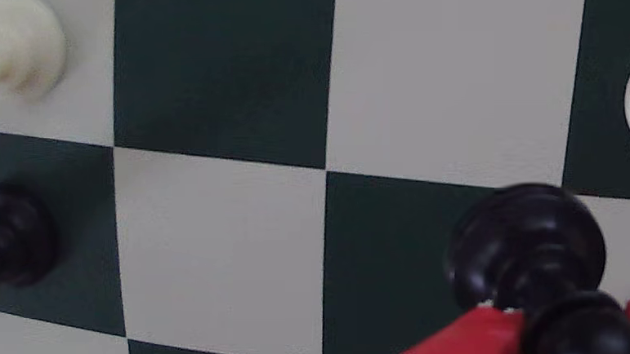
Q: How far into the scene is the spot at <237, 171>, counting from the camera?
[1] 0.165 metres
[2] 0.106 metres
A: [1] 0.165 metres
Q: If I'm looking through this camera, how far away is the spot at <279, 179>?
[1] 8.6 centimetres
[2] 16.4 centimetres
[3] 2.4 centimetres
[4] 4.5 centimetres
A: [2] 16.4 centimetres
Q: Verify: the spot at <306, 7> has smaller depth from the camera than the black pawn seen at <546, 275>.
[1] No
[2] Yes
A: [1] No
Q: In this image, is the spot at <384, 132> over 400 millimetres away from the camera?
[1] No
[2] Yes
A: [1] No
